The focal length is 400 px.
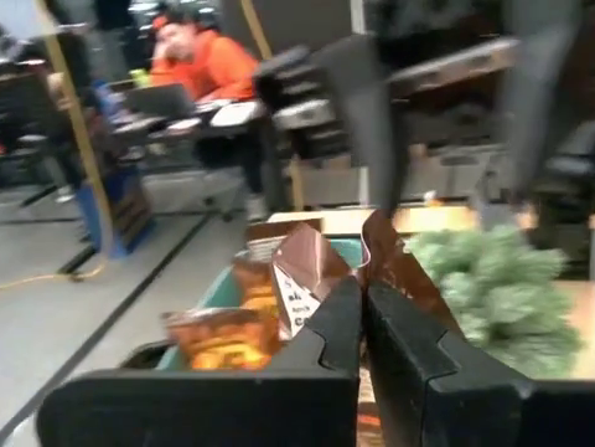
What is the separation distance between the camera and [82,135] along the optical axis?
2.142 metres

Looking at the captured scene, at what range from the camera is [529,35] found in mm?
125

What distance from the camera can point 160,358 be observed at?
0.387 metres

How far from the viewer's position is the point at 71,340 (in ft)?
6.504

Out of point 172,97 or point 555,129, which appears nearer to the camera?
point 555,129

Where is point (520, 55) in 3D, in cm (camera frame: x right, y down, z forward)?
(7.1, -5.3, 12.4)

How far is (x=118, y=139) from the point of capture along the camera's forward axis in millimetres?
2151

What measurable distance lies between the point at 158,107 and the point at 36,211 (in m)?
2.458

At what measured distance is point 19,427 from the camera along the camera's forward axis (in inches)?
61.14

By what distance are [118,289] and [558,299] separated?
7.984ft

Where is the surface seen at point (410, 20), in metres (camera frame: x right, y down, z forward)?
(0.047, -0.084, 0.165)

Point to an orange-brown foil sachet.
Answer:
[309, 279]

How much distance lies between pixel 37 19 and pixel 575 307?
4080mm

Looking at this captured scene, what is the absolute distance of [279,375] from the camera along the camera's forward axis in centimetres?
3.7

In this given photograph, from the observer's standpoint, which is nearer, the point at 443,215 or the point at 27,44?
the point at 443,215

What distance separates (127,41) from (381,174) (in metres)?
4.043

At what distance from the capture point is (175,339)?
0.292 metres

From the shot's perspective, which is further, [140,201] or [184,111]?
[140,201]
